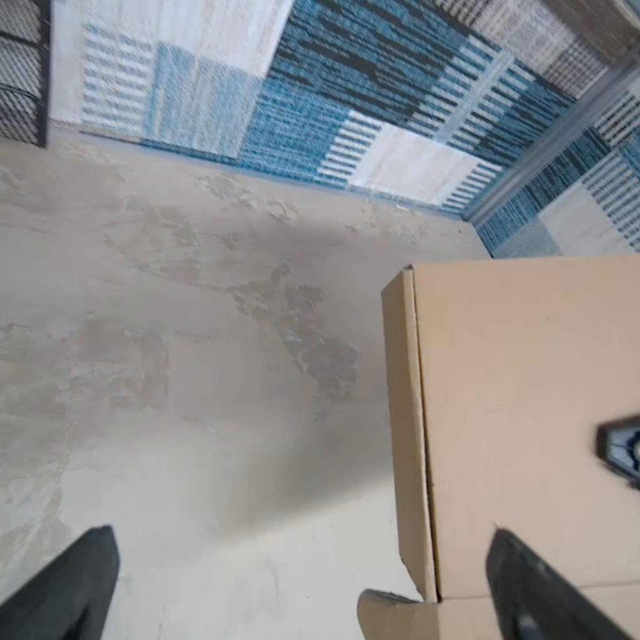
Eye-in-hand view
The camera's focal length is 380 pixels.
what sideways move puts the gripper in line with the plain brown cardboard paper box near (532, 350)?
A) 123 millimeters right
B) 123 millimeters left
A
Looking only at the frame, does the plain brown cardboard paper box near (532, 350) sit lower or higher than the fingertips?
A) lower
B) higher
B
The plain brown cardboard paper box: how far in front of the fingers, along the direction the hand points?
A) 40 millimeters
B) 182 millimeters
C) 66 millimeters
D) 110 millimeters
D
